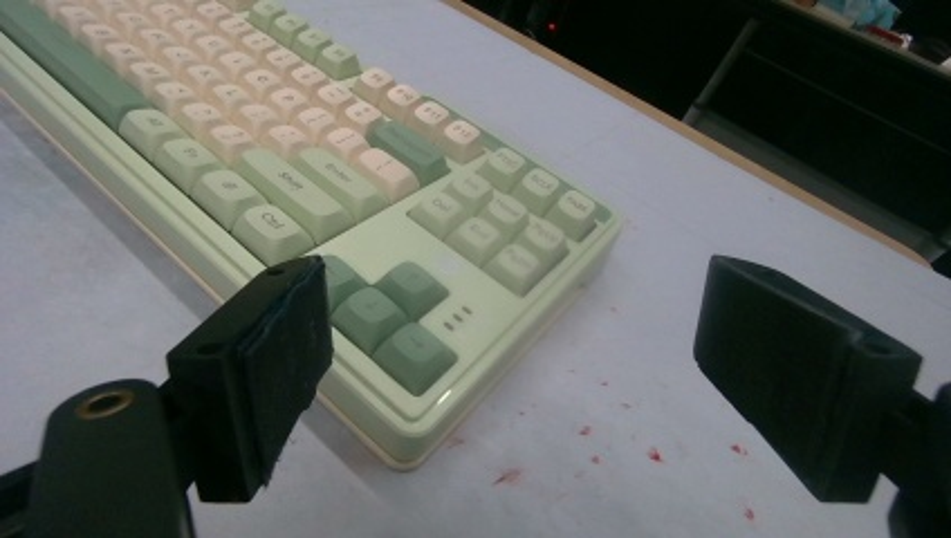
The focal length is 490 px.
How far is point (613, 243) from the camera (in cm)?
22.6
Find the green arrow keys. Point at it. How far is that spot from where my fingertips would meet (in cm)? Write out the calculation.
Where the fingertips would meet: at (512, 306), depth ≈ 11.2 cm
Green arrow keys: at (386, 312), depth ≈ 15.0 cm
Ahead = object depth − fingertip depth = 15.0 − 11.2 = 3.8 cm
Right of the fingertips ≈ -3.6 cm
Down from the fingertips ≈ 0.5 cm
Total distance = √(ahead² + right² + down²) = √(3.8² + (-3.6)² + 0.5²) = 5.3 cm
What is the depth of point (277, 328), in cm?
7.7
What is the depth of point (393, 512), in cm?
13.8
